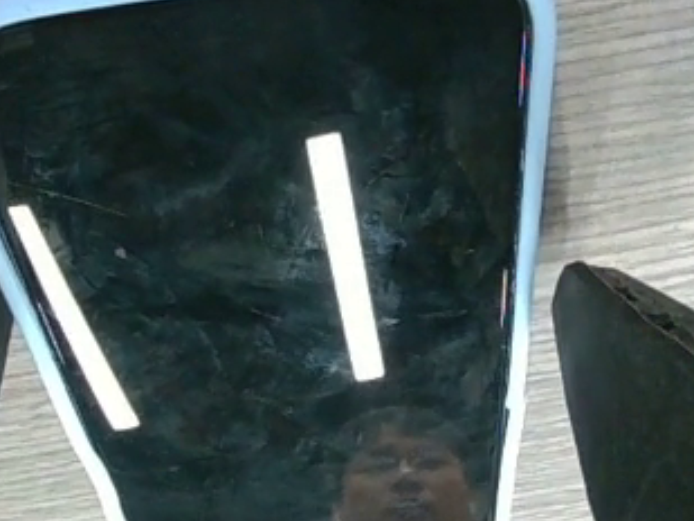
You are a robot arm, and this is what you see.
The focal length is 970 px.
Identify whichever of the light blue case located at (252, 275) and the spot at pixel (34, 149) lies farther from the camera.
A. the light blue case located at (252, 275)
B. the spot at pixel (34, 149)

A

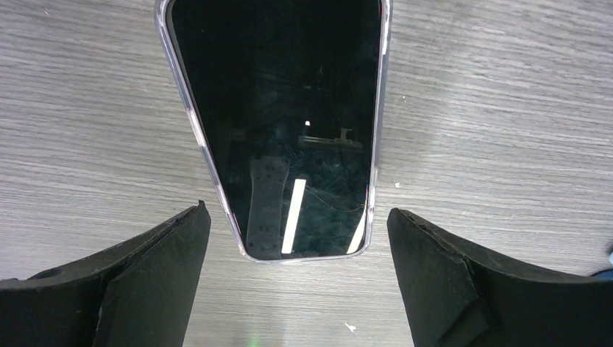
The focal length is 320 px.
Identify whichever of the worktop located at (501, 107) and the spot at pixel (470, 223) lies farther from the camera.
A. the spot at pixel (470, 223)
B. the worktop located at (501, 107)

A

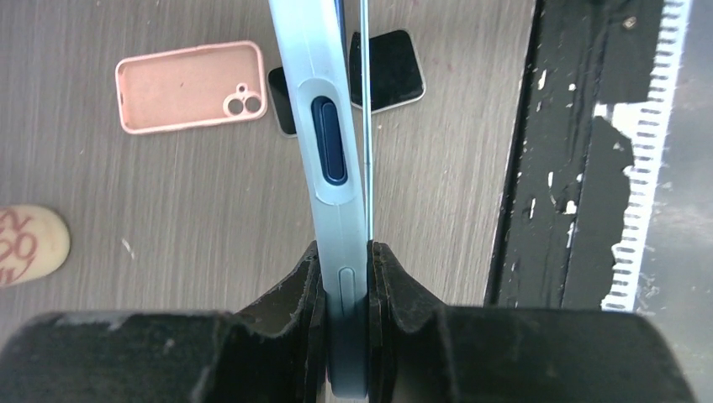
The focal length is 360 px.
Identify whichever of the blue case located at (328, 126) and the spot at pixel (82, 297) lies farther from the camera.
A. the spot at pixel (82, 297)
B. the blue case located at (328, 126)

A

